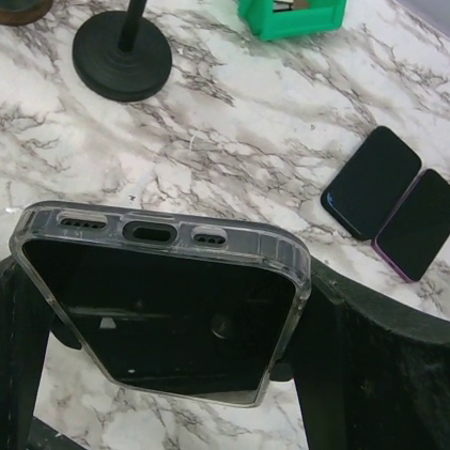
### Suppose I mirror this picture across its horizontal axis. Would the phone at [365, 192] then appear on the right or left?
right

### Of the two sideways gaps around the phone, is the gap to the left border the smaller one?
no

